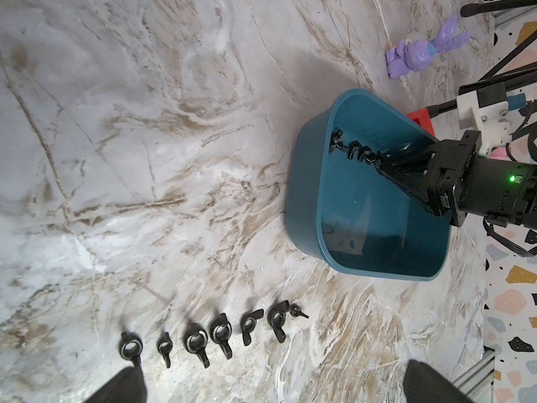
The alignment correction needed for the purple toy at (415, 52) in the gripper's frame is 175 mm right and 116 mm up.
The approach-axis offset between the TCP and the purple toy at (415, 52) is 329 mm.
